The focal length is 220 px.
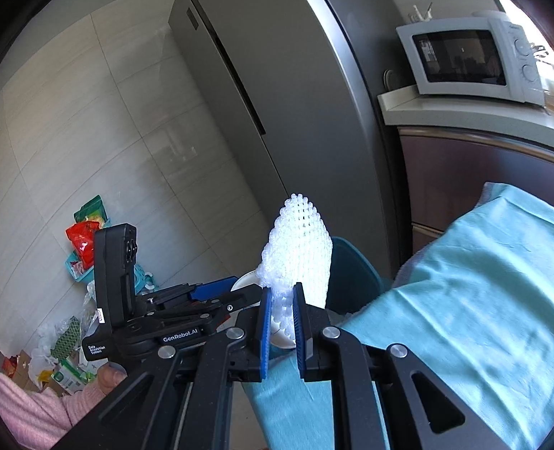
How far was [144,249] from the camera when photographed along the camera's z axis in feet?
3.615

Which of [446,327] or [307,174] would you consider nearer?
[446,327]

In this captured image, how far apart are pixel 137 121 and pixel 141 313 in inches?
46.94

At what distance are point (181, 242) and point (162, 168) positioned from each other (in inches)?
17.28

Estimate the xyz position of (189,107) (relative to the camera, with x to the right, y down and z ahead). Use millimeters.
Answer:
(-490, -667, 1050)

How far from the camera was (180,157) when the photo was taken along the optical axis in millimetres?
1098

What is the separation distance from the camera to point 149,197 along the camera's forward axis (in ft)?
3.461

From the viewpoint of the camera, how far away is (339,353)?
0.202 ft

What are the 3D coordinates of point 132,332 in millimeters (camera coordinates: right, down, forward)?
(-110, 80, 126)

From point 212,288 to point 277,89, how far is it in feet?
2.125

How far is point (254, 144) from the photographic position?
98.1 cm

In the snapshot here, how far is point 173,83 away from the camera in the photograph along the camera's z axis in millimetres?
961

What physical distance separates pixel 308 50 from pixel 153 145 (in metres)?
0.936

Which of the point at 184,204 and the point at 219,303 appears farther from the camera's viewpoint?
the point at 184,204

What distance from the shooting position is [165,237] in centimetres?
114.9

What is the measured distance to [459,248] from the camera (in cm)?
18.1

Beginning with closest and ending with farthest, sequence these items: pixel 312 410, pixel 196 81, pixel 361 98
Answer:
1. pixel 312 410
2. pixel 361 98
3. pixel 196 81

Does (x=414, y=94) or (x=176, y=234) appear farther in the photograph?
(x=176, y=234)

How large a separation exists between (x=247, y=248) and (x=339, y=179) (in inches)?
35.33

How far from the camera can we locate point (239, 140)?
107.6cm

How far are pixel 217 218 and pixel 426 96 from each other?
3.975 feet

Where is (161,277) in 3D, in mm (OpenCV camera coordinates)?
(-703, 313, 1182)

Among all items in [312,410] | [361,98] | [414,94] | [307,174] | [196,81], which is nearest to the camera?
[312,410]
